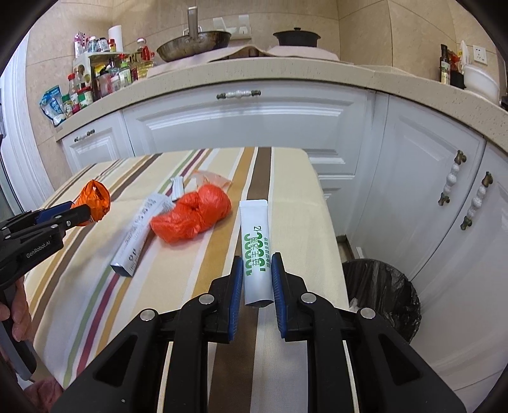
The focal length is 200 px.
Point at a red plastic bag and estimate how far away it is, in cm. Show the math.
Pixel: (196, 211)
Edges: (180, 199), (203, 231)
Size in pixels = sqrt((203 - 180)^2 + (231 - 199)^2) = 39 px
Physical size ≈ 4.5 cm
Distance = focal length * physical size / size in pixels = 200 * 4.5 / 39 = 23.1 cm
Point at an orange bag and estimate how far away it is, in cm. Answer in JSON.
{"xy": [94, 194], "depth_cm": 16.0}
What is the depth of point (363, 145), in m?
0.555
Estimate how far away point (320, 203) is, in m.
0.257
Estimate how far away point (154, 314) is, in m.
0.061
